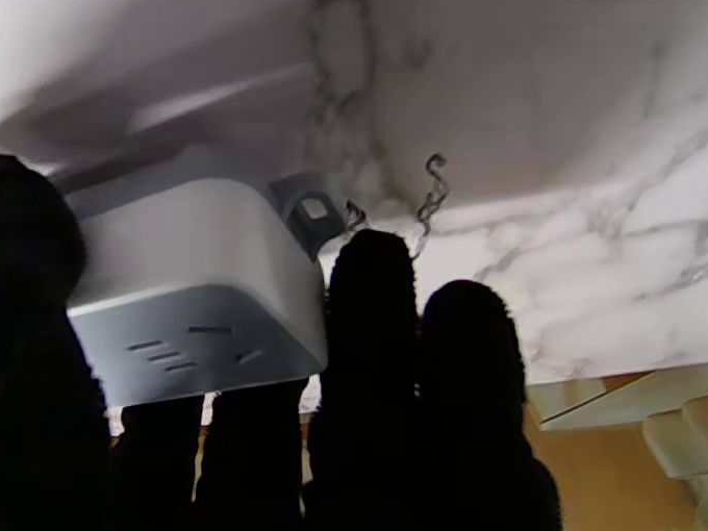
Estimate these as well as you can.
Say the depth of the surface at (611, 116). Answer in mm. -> About 129 mm from the camera.
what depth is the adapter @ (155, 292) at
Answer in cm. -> The depth is 9.1 cm.
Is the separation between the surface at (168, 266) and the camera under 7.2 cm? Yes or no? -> no
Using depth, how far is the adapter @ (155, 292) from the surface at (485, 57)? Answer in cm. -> Straight line: 6.8 cm.
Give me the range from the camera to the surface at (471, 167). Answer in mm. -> 136 mm from the camera.
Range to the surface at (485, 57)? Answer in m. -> The surface at (485, 57) sits about 0.104 m away.
